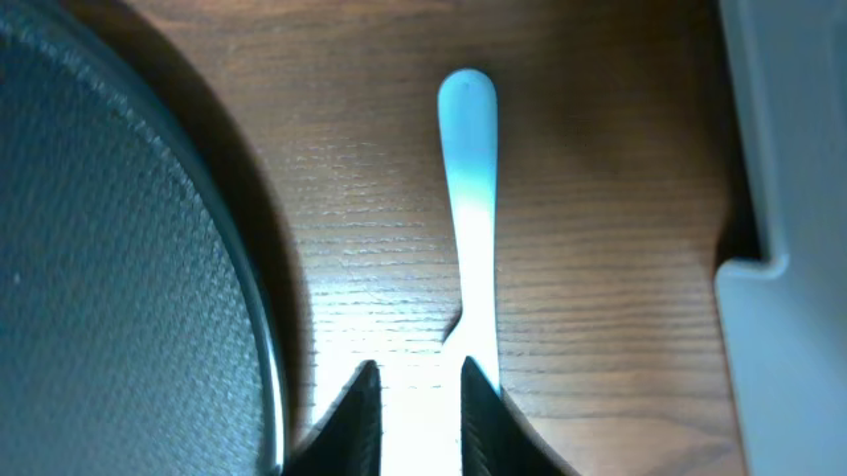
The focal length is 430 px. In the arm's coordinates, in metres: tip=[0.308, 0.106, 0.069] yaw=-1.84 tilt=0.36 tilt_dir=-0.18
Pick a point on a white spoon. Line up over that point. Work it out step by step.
White spoon: at (466, 172)
Where the gripper would land: (426, 308)
Error right in the picture ≈ 0.015 m
Error up in the picture ≈ 0.054 m
Picture right, in the arm's axes = (cos(yaw), sin(yaw)) = (cos(-1.84), sin(-1.84)) = (-0.266, -0.964)
Picture up, in the arm's axes = (-sin(yaw), cos(yaw)) = (0.964, -0.266)
Move = error right × picture right + error up × picture up = 0.015 × (-0.266, -0.964) + 0.054 × (0.964, -0.266) = (0.048, -0.029) m
Target = tip + move = (0.308, 0.106) + (0.048, -0.029) = (0.356, 0.077) m
Distance to move = √(0.048² + (-0.029)²) = 0.056 m
Lined up before moving (within 0.02 m)? 0.056 ≥ 0.02, so no
